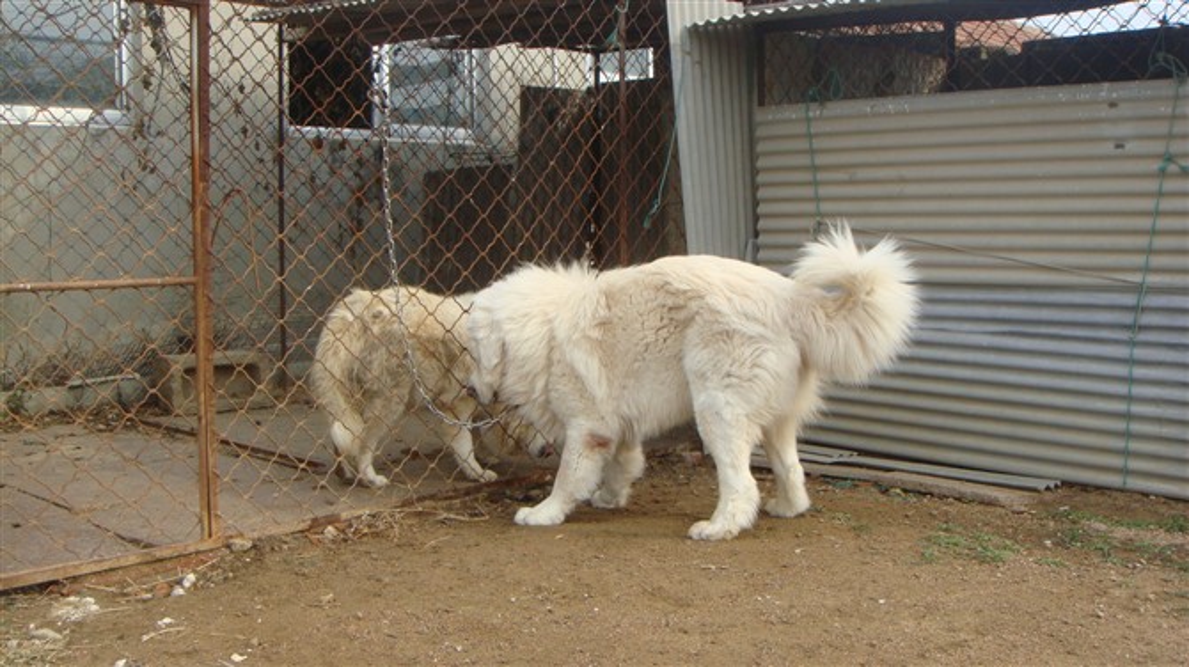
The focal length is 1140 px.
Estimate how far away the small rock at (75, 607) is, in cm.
393.8
